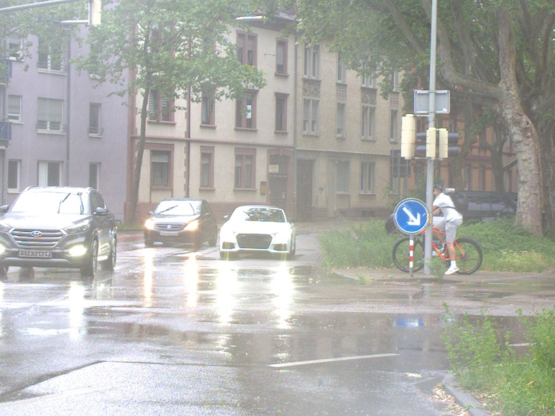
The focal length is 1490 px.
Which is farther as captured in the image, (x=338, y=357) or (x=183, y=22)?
(x=183, y=22)

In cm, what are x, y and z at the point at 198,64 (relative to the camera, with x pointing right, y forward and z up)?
(-327, 6190, 596)

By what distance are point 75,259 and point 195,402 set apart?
640 inches

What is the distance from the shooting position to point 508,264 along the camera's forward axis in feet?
105

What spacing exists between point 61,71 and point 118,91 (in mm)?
4366

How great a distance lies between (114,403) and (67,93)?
58510 mm

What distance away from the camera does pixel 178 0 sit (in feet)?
208

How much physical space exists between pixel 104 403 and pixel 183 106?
66290 millimetres

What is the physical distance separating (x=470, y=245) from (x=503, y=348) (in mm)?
19185

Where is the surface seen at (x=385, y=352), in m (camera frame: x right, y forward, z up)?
(2.00, 27.53, -2.65)

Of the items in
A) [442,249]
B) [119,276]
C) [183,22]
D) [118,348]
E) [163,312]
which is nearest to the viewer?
[118,348]

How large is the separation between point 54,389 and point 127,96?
202 ft

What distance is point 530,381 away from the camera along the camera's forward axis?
1084cm

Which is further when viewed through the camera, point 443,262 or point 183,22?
point 183,22

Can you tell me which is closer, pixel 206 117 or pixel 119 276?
pixel 119 276

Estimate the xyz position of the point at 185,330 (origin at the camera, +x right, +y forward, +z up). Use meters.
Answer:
(-0.93, 15.03, -1.23)

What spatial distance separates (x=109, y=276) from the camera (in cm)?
2690

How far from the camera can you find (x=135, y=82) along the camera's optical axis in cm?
7244

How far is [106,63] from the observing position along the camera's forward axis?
6528 centimetres

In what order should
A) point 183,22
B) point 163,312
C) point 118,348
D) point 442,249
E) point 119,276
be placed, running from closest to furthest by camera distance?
point 118,348, point 163,312, point 119,276, point 442,249, point 183,22

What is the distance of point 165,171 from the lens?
74.5m

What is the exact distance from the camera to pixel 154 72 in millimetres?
64080

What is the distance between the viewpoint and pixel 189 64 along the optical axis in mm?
62766
